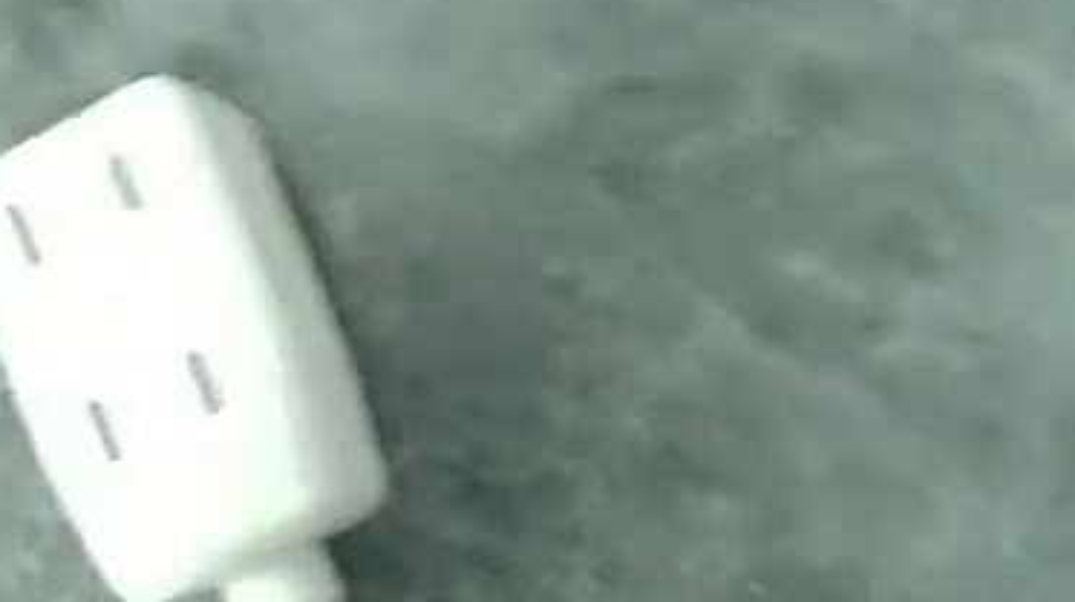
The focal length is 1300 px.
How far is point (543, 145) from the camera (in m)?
0.153
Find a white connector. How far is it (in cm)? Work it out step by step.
Location: (139, 272)
Edges: (26, 430), (327, 306)
Size in pixels = sqrt((327 - 26)**2 + (430 - 306)**2) = 326 px
True size ~ 3.4 cm
Distance = focal length * true size / size in pixels = 1300 * 3.4 / 326 = 13.6 cm
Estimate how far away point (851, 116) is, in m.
0.149
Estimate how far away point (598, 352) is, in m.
0.151
